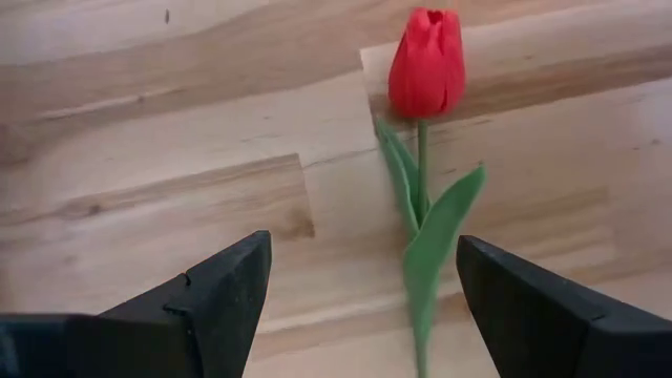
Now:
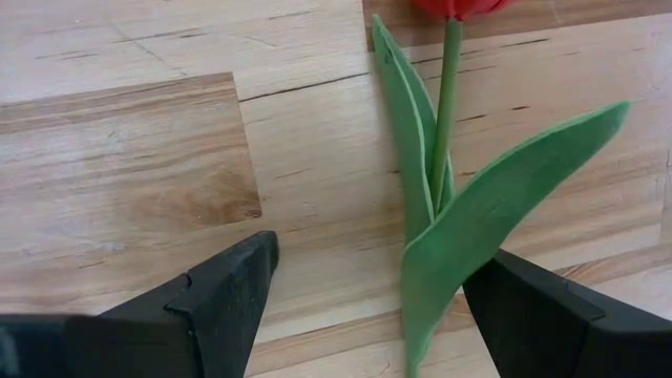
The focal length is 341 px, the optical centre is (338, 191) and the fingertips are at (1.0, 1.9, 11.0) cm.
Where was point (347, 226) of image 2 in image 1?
[370, 242]
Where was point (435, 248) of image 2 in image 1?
[420, 252]
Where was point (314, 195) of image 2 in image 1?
[347, 222]
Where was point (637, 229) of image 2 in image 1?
[595, 247]
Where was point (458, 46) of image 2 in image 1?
[426, 131]
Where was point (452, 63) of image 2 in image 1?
[423, 141]
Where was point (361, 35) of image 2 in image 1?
[371, 127]
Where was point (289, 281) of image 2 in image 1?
[331, 280]
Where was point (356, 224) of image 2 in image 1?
[376, 240]
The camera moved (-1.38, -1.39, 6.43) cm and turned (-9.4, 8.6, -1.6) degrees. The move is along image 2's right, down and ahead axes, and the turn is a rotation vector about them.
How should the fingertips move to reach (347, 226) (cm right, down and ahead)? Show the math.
Match in image 1: (370, 242)
Lens distortion: small
With the camera's turn undone = (370, 242) rotated by (9.4, -8.6, 1.6) degrees = (318, 186)
Parallax in y = 186 − 226 = -40 px
Pixels from centre = 186 − 191 = -5 px
Depth = (focal length × move down − pixels from centre × move ahead) / parallax = (341 × (-1.39) − (-5) × 6.43) / (-40) = (-473.99 − (-32.15)) / (-40) = -441.84 / (-40) = 11.0 cm
Right of the camera = (x − centre x) × depth / focal length = (347 − 338) × 11.0 / 341 = 0.3 cm
Down from the camera = (y − centre y) × depth / focal length = (226 − 191) × 11.0 / 341 = 1.1 cm
Offset = (right, down, depth) − fingertips = (0.3, 1.1, 11.0) − (1.0, 1.9, 11.0) = (-0.7, -0.8, 0.0) cm
Would the fingertips close on that exact spot? yes
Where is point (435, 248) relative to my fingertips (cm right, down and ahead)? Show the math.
Match in image 1: (420, 252)
Lens distortion: small
With the camera's turn undone = (420, 252) rotated by (9.4, -8.6, 1.6) degrees = (366, 196)
Parallax in x = 366 − 435 = -69 px
Pixels from centre = 366 − 338 = 28 px
Depth = (focal length × move right − pixels from centre × move ahead) / parallax = (341 × (-1.38) − 28 × 6.43) / (-69) = (-470.58 − 180.04) / (-69) = -650.62 / (-69) = 9.4 cm
Right of the camera = (x − centre x) × depth / focal length = (435 − 338) × 9.4 / 341 = 2.7 cm
Down from the camera = (y − centre y) × depth / focal length = (248 − 191) × 9.4 / 341 = 1.6 cm
Offset = (right, down, depth) − fingertips = (2.7, 1.6, 9.4) − (1.0, 1.9, 11.0) = (1.7, -0.3, -1.6) cm
Would the fingertips close on that exact spot? yes
